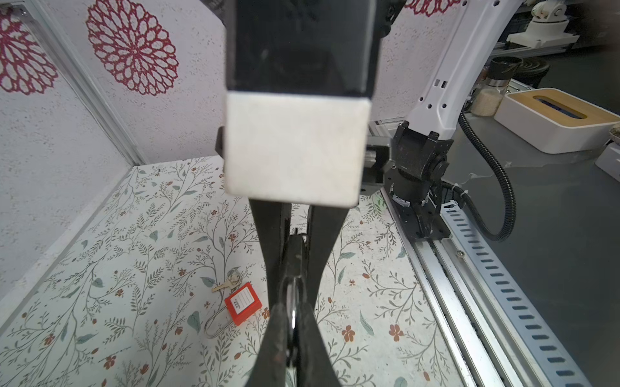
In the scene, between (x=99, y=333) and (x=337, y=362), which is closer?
(x=337, y=362)

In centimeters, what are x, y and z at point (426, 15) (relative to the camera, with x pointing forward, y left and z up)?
(52.1, -32.5, 39.7)

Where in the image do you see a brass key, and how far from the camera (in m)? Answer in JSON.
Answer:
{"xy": [223, 286], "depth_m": 0.376}

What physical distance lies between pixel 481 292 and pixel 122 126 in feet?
3.07

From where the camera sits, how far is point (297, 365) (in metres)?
0.07

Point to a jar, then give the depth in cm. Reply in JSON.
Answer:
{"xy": [493, 91], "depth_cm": 57.8}

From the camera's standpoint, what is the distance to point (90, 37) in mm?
536

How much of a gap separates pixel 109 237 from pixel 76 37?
475 millimetres

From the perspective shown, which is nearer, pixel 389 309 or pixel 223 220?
pixel 389 309

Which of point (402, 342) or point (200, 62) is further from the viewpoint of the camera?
point (200, 62)

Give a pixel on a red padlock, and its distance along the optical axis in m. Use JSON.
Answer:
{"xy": [242, 303], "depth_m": 0.332}

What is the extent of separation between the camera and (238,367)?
293 millimetres

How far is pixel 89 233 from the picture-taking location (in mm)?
515

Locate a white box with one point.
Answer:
(557, 116)

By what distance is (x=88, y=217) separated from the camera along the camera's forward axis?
556mm

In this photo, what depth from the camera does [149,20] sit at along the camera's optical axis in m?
0.52

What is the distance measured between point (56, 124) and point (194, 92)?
0.34 metres

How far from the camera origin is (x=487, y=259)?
34.4 cm

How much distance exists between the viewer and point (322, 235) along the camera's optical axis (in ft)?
0.37

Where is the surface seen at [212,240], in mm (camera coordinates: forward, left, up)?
(448, 161, -94)

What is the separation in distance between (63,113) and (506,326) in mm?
970
